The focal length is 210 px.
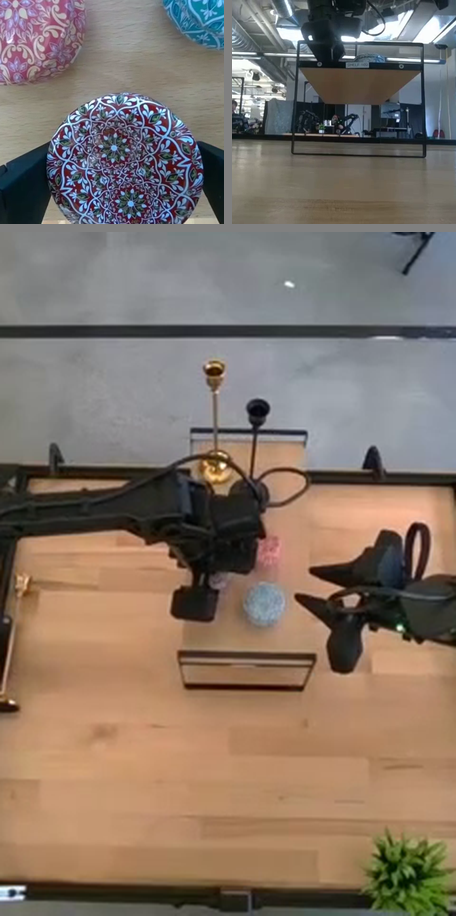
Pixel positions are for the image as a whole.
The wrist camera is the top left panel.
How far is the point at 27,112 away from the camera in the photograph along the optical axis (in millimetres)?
123

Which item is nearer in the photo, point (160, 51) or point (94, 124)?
point (94, 124)

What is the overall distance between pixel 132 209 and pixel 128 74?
0.215 ft

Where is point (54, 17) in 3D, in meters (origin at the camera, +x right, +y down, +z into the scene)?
(-0.021, -0.035, 0.075)

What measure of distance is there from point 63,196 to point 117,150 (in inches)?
1.15

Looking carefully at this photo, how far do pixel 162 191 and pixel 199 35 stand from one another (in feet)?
0.204

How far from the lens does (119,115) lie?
0.076 metres

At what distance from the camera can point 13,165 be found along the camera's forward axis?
2.89 inches

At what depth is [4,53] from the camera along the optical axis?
0.260 ft

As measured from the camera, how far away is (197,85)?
109mm

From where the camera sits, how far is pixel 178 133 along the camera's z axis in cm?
7.5

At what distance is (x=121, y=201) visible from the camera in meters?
0.081

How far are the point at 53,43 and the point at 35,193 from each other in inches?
2.24

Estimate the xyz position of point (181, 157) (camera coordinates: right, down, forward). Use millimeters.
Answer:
(25, 17, 77)

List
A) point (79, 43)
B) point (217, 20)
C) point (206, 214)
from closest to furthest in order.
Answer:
point (217, 20), point (79, 43), point (206, 214)

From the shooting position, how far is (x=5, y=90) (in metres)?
0.122

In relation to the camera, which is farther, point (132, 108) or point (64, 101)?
point (64, 101)

